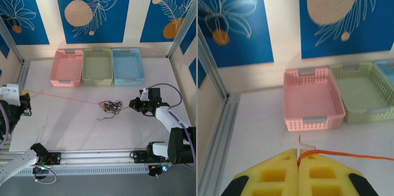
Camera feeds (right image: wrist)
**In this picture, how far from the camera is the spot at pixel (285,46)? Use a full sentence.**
The spot at pixel (285,46) sits 67.3 centimeters from the camera.

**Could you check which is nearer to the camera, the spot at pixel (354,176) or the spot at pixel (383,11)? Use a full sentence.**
When the spot at pixel (354,176) and the spot at pixel (383,11) are compared by distance to the camera, the closer is the spot at pixel (354,176).

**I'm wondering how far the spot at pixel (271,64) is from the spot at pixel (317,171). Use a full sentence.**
The distance of the spot at pixel (317,171) from the spot at pixel (271,64) is about 68.8 centimeters.

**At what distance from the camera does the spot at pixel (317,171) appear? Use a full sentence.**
The camera's distance to the spot at pixel (317,171) comes out to 7.2 centimeters.

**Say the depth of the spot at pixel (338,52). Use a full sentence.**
In this image, the depth of the spot at pixel (338,52) is roughly 71.7 centimeters.

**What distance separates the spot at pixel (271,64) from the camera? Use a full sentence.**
Relative to the camera, the spot at pixel (271,64) sits at a depth of 72.4 centimeters.

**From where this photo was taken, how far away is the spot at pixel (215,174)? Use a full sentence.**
The z-distance from the camera to the spot at pixel (215,174) is 49.9 centimeters.

